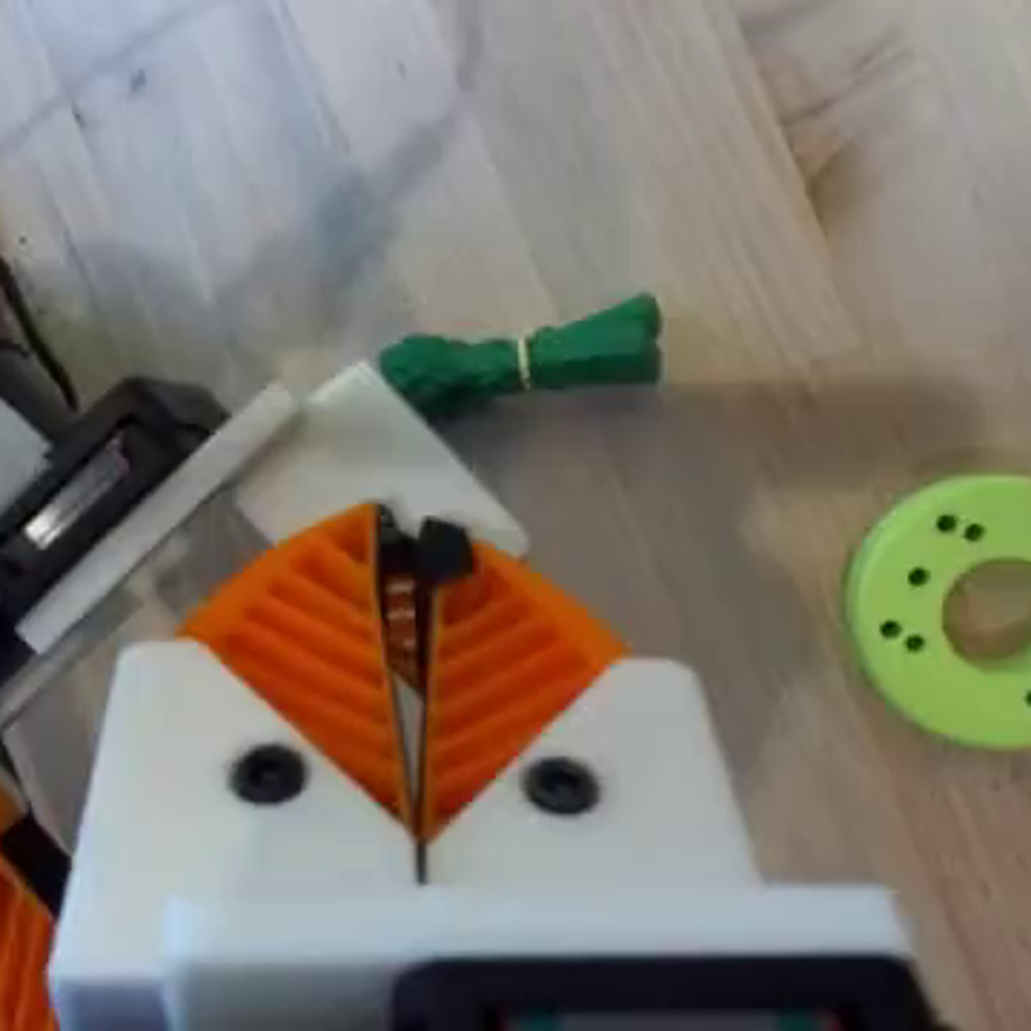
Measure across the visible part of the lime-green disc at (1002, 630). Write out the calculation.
Physical size ≈ 8.8 cm
Opposite edges: (1002, 476), (1002, 748)
Size in the image = 748 - 476 = 272 px
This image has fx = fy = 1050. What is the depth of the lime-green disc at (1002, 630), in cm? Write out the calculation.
Distance from the camera = focal length · physical size / size in the image = 1050 · 8.8 / 272 = 34.0 cm
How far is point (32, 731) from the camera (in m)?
0.422
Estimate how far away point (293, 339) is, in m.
0.386
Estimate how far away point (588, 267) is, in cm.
36.4
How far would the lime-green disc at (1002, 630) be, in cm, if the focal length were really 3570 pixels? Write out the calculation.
Distance from the camera = focal length · physical size / size in the image = 3570 · 8.8 / 272 = 115.5 cm
